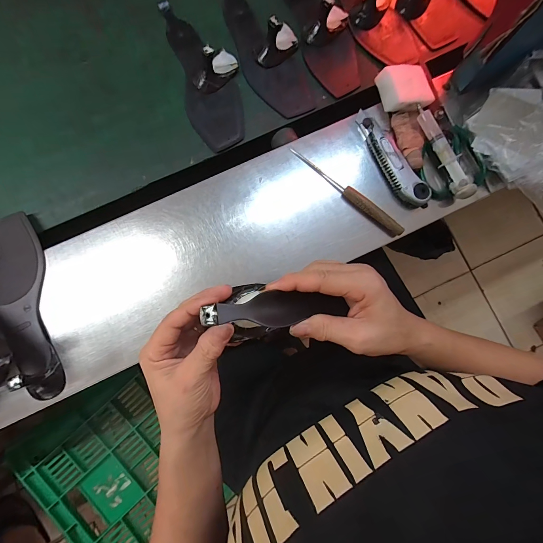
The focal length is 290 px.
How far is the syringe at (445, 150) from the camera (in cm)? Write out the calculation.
Edges: (417, 107), (472, 195)
True span across the line of sight ≈ 14.8 cm
Apparent span = √((472 - 417)² + (195 - 107)²) = 104 px
Depth = focal length × true span / apparent span = 290 × 14.8 / 104 = 41.3 cm
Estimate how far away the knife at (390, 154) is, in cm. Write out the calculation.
Edges: (357, 115), (426, 205)
True span across the line of sight ≈ 16.4 cm
Apparent span = √((426 - 357)² + (205 - 115)²) = 113 px
Depth = focal length × true span / apparent span = 290 × 16.4 / 113 = 42.1 cm
